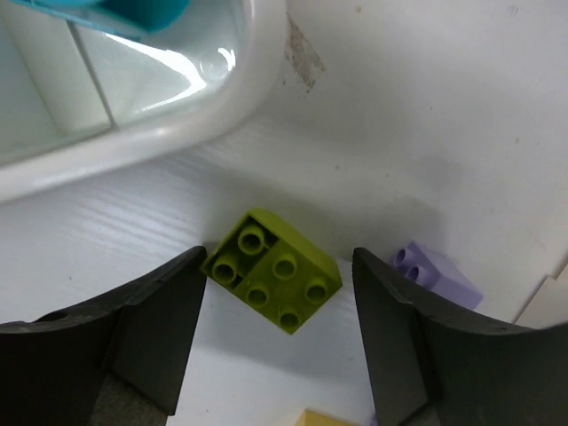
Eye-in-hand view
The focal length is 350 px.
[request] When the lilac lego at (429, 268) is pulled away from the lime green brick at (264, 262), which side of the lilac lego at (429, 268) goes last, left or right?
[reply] Left.
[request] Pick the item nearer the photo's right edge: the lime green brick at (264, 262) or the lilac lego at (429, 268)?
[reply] The lilac lego.
